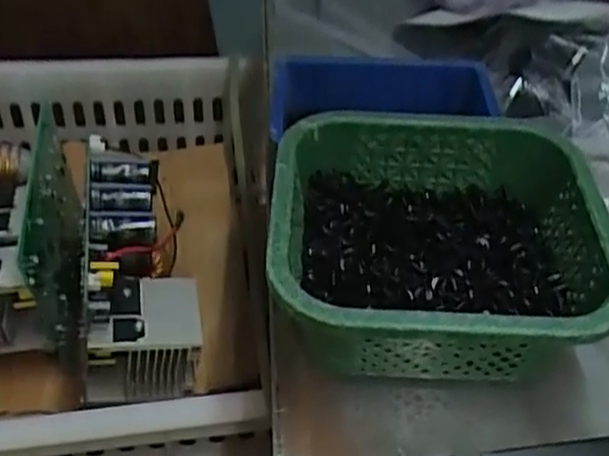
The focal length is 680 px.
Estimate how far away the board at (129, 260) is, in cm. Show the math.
Edge pixels: (142, 156), (142, 401)
Real span ≈ 17.3 cm
Apparent span = 401 - 156 = 245 px
Distance = focal length × real span / apparent span = 680 × 17.3 / 245 = 48.0 cm
